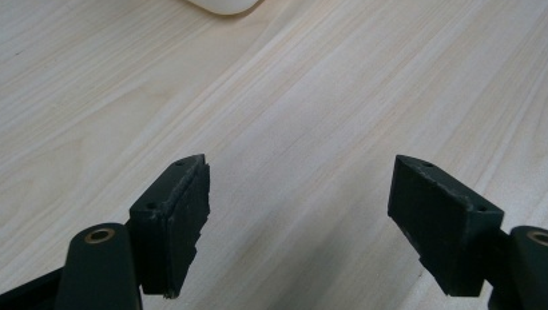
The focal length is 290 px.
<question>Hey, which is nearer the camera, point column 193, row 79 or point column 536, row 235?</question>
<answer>point column 536, row 235</answer>
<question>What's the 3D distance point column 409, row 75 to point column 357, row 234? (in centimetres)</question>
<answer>9.8</answer>
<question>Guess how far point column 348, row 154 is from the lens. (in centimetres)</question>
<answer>14.5</answer>
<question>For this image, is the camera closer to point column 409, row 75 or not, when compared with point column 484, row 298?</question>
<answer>Nope.</answer>
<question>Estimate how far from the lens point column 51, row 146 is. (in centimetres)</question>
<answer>15.6</answer>
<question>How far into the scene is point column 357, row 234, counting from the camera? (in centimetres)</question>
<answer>12.7</answer>
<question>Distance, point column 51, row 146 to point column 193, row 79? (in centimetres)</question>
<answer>8.5</answer>
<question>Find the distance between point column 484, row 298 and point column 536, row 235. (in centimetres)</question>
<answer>4.8</answer>
